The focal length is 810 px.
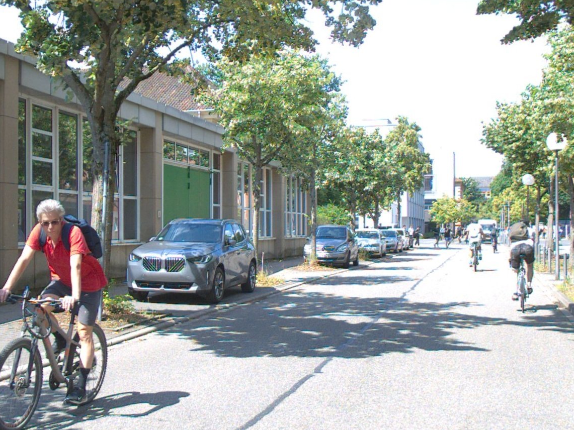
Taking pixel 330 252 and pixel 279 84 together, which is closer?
pixel 279 84

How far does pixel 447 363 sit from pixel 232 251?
8.51 metres

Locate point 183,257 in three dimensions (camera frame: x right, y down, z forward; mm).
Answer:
(-2017, 791, 15812)

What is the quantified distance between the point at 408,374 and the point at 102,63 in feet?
20.4

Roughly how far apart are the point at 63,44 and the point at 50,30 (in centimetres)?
56

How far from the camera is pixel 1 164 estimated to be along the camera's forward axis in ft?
50.3

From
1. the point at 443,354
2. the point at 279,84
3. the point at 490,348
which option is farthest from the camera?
the point at 279,84

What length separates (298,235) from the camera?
141ft

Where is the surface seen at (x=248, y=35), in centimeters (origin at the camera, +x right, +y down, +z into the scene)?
(-71, -311, 1478)

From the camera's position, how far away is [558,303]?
17075 millimetres

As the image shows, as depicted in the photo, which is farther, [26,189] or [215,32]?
[26,189]

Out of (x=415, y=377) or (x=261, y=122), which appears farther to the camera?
(x=261, y=122)

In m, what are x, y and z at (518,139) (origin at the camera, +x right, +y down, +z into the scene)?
(10.20, -3.19, 36.95)

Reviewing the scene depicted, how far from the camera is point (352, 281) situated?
23597 mm

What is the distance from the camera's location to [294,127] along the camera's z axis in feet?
67.5

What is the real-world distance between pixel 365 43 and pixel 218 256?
5.74m

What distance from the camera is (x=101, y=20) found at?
423 inches

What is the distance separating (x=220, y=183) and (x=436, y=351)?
20639 millimetres

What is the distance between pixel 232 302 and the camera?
53.9 feet

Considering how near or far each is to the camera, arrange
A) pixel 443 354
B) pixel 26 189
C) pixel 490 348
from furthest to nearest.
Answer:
pixel 26 189
pixel 490 348
pixel 443 354

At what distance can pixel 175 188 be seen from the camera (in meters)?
25.7

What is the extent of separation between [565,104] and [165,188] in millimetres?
11758

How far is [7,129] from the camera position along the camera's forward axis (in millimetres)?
15394
